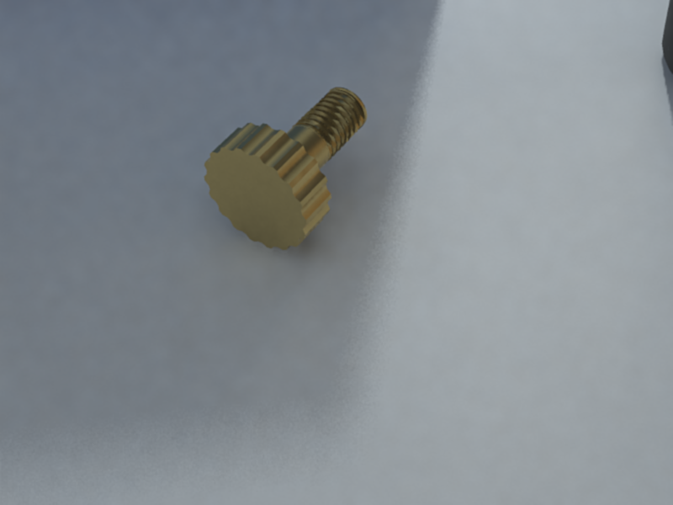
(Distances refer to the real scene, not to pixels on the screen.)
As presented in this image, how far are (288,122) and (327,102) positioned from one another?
3.6 centimetres

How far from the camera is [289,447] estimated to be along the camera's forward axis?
0.364 meters

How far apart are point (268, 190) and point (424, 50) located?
0.376ft

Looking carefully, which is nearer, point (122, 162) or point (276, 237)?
point (276, 237)

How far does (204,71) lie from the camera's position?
18.79 inches

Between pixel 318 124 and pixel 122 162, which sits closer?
pixel 318 124

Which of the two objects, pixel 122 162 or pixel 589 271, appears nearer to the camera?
pixel 589 271

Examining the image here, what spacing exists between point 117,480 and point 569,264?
0.151 metres

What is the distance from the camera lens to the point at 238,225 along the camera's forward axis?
41.8cm

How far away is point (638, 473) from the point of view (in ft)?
1.168

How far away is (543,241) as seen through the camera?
416mm

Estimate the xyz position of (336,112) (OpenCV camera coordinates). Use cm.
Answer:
(0.0, -4.4, 42.1)

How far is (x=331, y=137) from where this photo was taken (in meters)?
0.418

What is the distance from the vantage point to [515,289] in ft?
1.320

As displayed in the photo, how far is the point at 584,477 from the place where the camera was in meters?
0.356

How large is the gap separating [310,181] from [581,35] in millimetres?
145

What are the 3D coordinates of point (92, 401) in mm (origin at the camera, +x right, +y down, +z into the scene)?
(-69, 42, 377)

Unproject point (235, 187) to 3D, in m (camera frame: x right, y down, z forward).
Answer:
(-0.031, -0.020, 0.406)

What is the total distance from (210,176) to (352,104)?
0.052m

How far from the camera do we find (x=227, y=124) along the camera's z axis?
1.499 ft

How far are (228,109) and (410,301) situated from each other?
10.7cm
